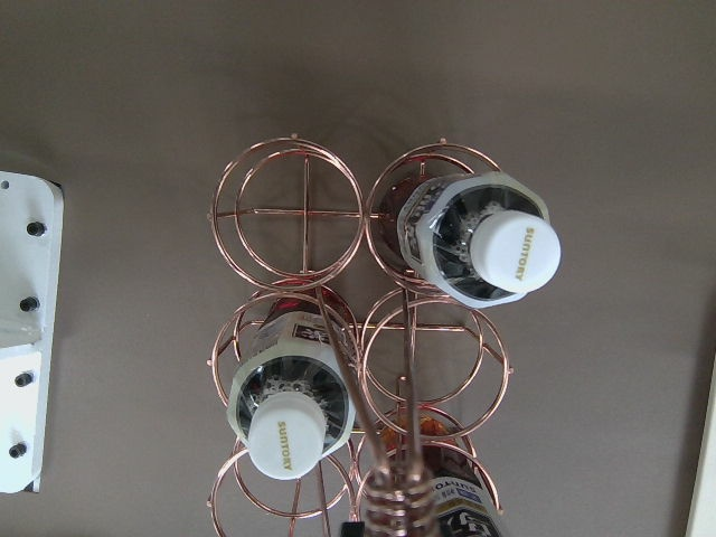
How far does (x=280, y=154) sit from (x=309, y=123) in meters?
0.033

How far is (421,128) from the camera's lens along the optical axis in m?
0.398

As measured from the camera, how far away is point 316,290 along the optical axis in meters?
0.386

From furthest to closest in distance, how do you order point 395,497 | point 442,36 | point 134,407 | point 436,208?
point 134,407, point 442,36, point 436,208, point 395,497

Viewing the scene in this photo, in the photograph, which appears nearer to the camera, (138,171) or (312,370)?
(312,370)

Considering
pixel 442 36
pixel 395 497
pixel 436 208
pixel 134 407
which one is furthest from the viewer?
pixel 134 407

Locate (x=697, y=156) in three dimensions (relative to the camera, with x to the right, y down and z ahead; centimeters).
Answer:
(26.0, -8.9, 39.8)

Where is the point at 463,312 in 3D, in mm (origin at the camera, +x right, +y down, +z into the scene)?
(83, 33, 413)

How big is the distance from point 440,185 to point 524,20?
204 millimetres

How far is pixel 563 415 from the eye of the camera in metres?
0.421

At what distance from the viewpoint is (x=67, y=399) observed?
0.421 meters

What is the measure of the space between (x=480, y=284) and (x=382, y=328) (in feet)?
0.632

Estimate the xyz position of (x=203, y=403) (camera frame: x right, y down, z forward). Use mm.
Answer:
(-126, 107, 422)

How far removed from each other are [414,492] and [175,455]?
0.333 metres

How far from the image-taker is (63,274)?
41.1 cm

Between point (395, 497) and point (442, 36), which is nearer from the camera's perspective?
point (395, 497)

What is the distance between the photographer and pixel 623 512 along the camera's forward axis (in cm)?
42.9

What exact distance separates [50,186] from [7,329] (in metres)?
0.114

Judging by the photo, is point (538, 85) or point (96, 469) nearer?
point (538, 85)

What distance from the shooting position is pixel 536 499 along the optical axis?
0.429m

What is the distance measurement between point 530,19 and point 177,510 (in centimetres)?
47.9

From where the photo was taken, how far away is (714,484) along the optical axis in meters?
0.423

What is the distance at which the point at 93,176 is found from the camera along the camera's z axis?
15.91 inches
